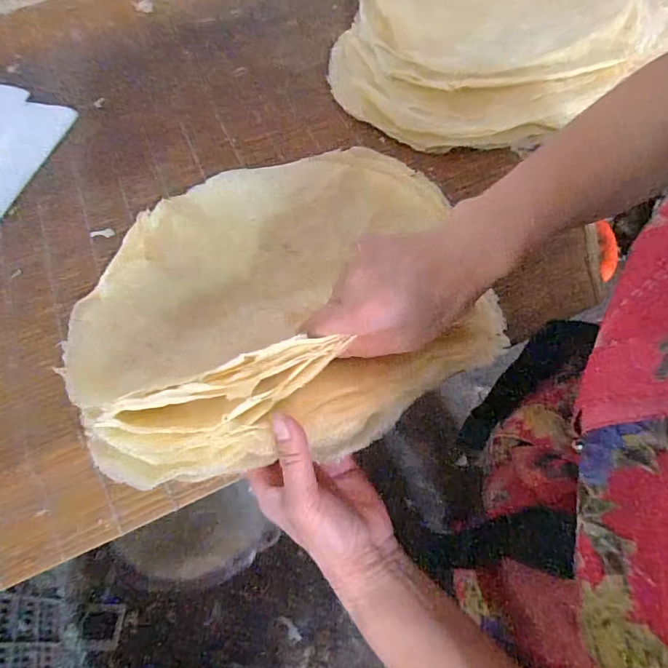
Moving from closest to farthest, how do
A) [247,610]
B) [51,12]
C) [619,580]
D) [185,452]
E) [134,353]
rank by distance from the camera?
[619,580], [185,452], [134,353], [51,12], [247,610]

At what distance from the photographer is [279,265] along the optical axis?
487 mm

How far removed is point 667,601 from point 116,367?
397mm

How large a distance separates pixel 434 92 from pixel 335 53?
190 millimetres

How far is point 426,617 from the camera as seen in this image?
10.86 inches

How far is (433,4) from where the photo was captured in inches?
27.51

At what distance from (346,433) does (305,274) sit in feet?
0.70

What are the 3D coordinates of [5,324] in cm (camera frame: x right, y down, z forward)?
(-34.1, -1.0, 49.3)

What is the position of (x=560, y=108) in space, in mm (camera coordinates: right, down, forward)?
(257, -255, 538)

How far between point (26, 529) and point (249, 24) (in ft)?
2.54

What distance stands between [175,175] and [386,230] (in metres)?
0.30

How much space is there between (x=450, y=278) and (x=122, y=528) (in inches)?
14.39

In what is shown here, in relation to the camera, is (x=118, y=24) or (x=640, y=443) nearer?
(x=640, y=443)

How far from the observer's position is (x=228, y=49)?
0.75 meters

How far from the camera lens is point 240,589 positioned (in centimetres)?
106.6

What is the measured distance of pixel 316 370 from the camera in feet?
0.98

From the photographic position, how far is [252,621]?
3.354 feet

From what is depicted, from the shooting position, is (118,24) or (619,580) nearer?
(619,580)

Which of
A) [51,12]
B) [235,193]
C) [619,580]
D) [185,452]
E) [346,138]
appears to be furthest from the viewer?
[51,12]

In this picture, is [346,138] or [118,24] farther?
[118,24]

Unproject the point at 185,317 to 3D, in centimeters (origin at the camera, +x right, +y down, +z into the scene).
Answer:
(-14.1, -1.6, 45.0)

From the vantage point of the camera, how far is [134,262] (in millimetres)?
478

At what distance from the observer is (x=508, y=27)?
652mm
